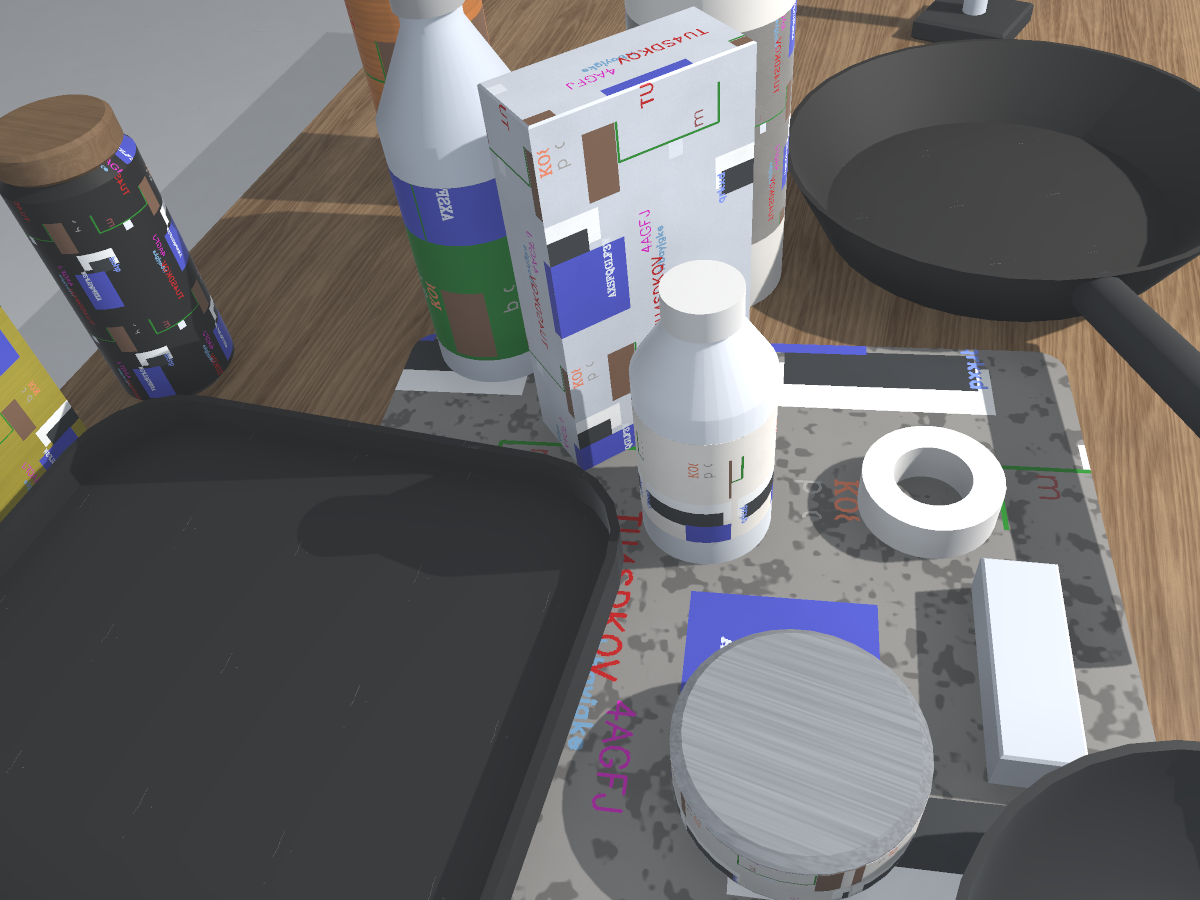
point-to-point distance the block seen at <1025, 672>–the box seen at <619, 201> ... 22 cm
estimated width of the roll of tape seen at <925, 521> ... 6 cm
deeper object, the pan seen at <1014, 188> vs the roll of tape seen at <925, 521> ... The pan
